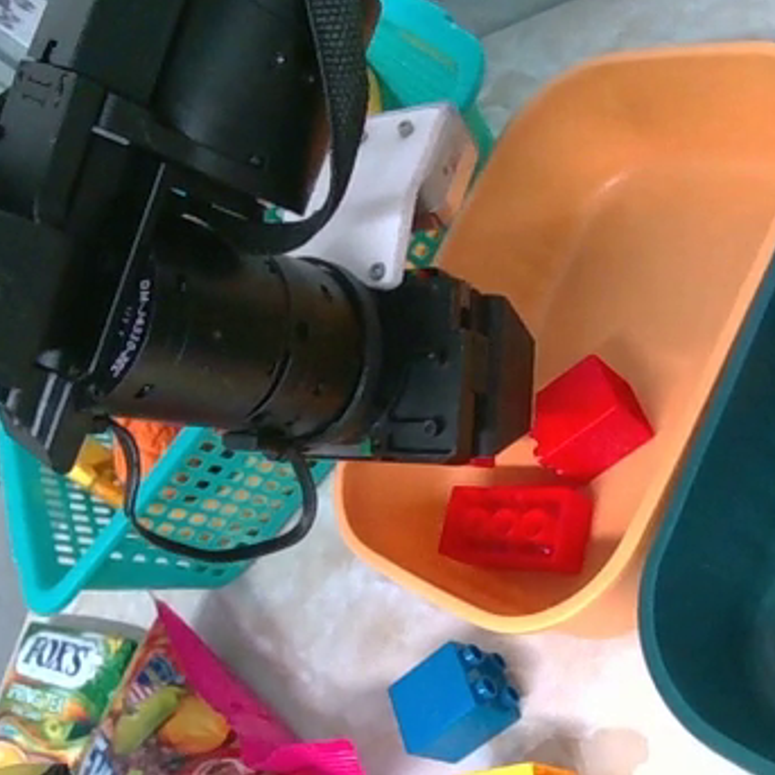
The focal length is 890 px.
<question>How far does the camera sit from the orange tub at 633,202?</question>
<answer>431 mm or so.</answer>
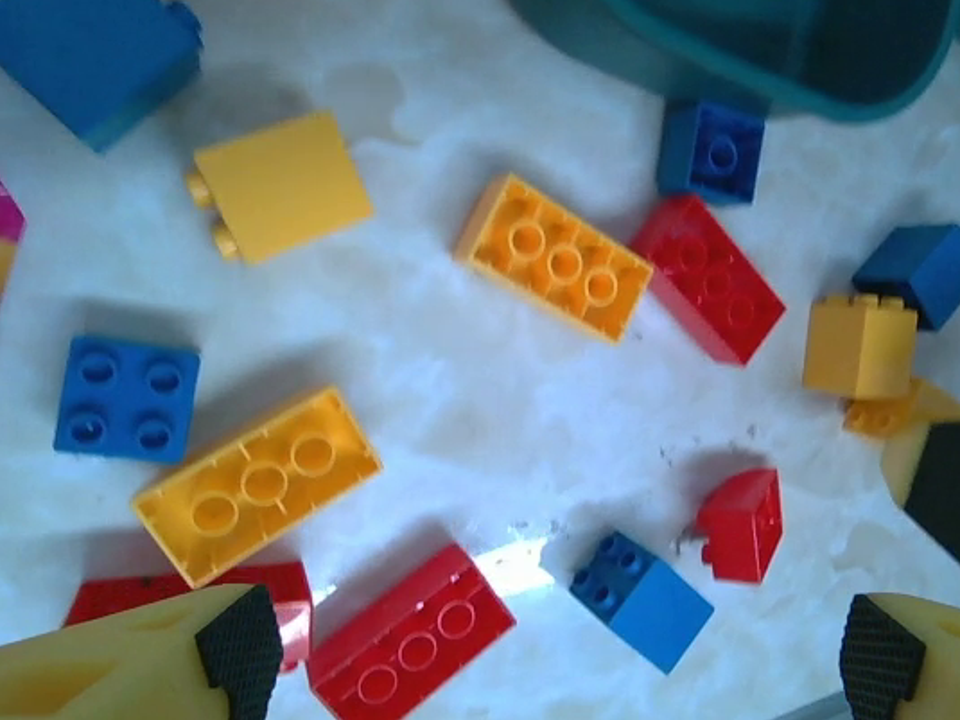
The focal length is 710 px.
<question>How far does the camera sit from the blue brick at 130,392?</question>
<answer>193 mm or so.</answer>
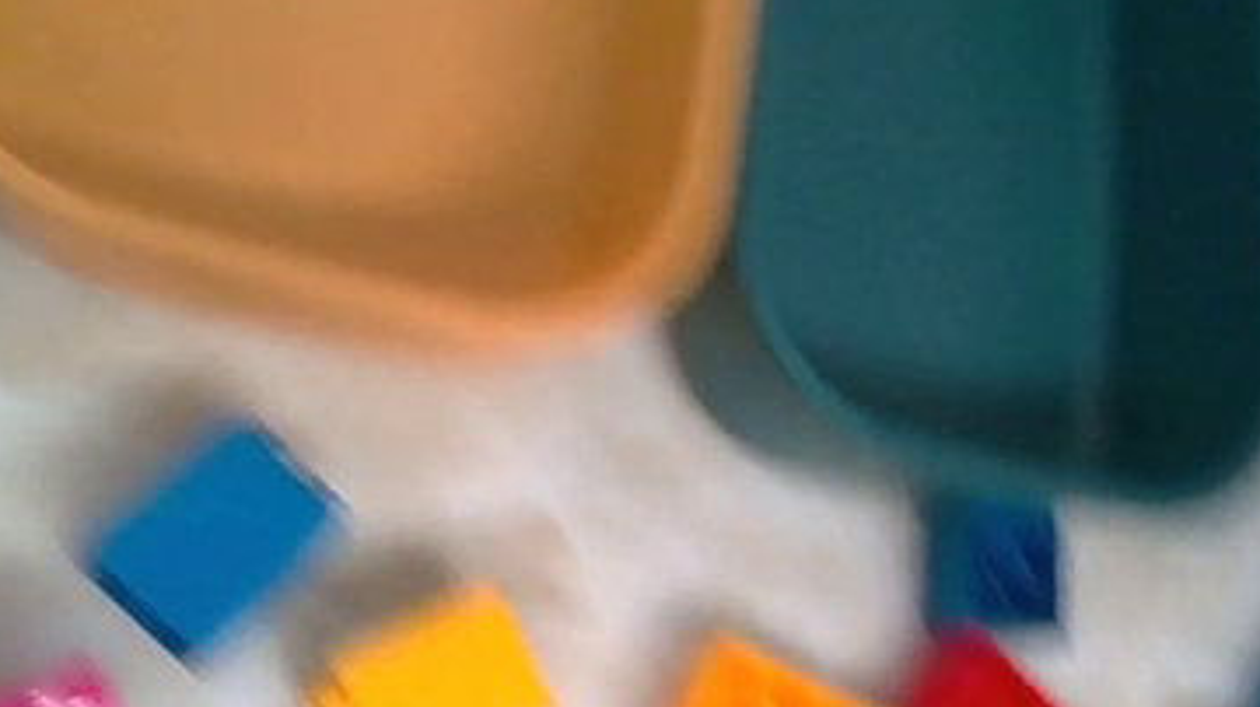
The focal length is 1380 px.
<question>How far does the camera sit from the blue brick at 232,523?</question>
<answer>274 mm or so.</answer>
